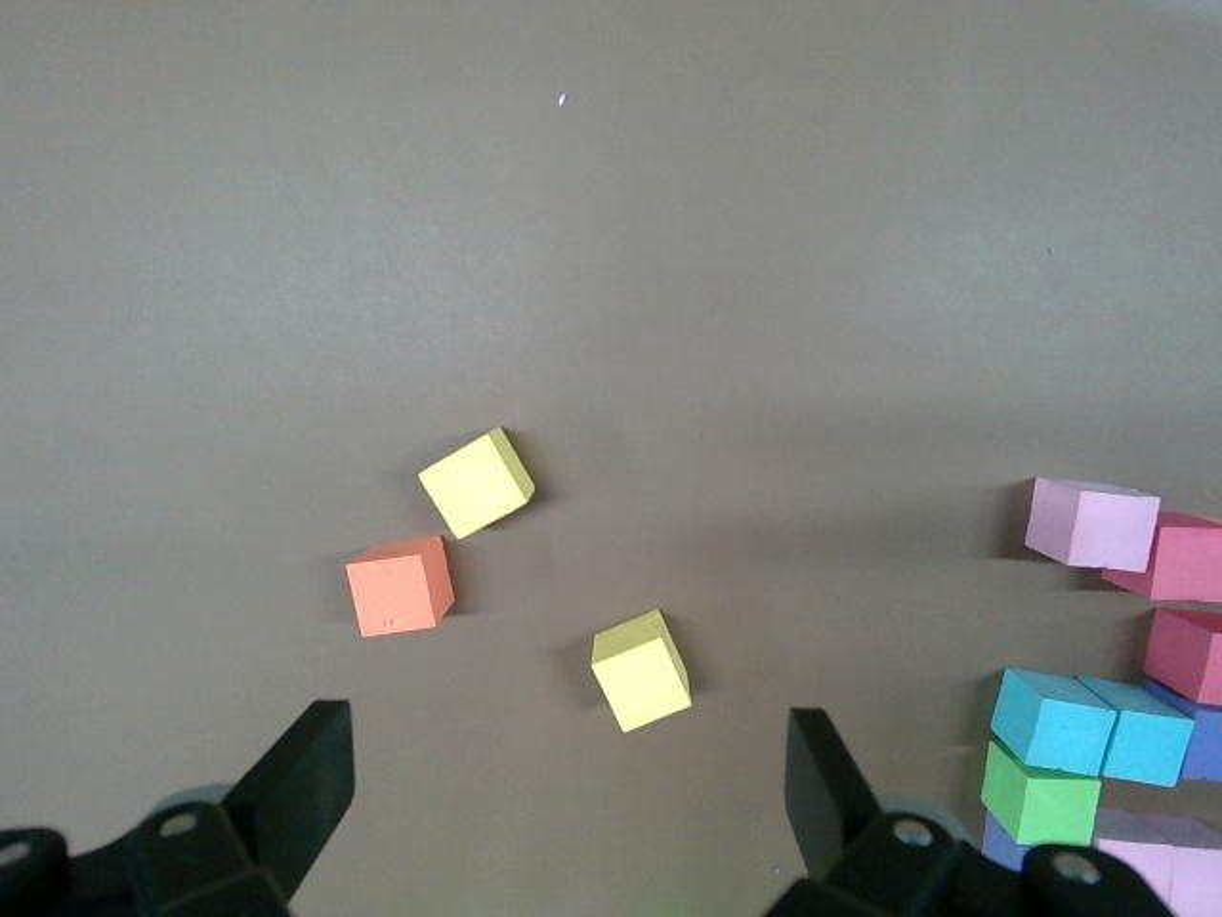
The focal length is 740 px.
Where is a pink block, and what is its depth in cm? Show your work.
Location: (1083, 524)
Opposite edges: (1085, 566), (1099, 483)
Size in pixels = sqrt((1099 - 1085)^2 + (566 - 483)^2) = 84 px
Real size: about 6.4 cm
Distance = focal length * real size / size in pixels = 740 * 6.4 / 84 = 56.4 cm
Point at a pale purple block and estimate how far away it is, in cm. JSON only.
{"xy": [1121, 835], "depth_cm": 61.6}
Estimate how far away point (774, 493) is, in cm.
61.6
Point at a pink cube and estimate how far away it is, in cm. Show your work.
Location: (1186, 639)
Opposite edges: (1182, 610), (1182, 694)
Size in pixels = 694 - 610 = 84 px
Real size: about 6.9 cm
Distance = focal length * real size / size in pixels = 740 * 6.9 / 84 = 60.8 cm
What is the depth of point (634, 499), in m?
0.617
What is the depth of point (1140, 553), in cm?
55.0
